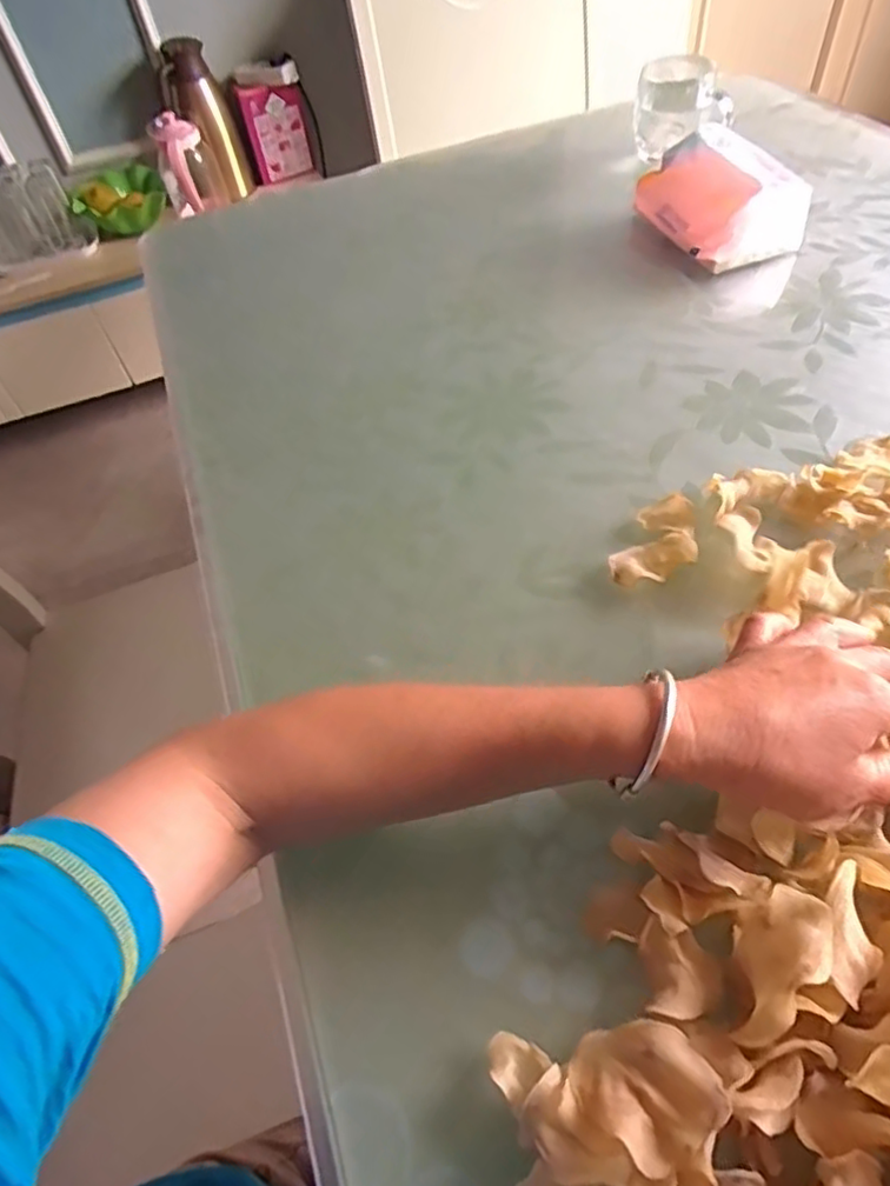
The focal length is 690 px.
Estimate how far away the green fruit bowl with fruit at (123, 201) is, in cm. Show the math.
Edges: (74, 214), (160, 176)
Actual size ≈ 19.4 cm
Size in the image = √((160 - 74)² + (214 - 176)²) = 94 px
Distance from the camera = focal length · actual size / size in the image = 690 · 19.4 / 94 = 142.4 cm
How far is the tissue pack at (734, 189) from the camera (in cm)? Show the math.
Edges: (668, 153), (795, 252)
Actual size ≈ 14.8 cm
Size in the image = √((795 - 668)² + (252 - 153)²) = 161 px
Distance from the camera = focal length · actual size / size in the image = 690 · 14.8 / 161 = 63.4 cm
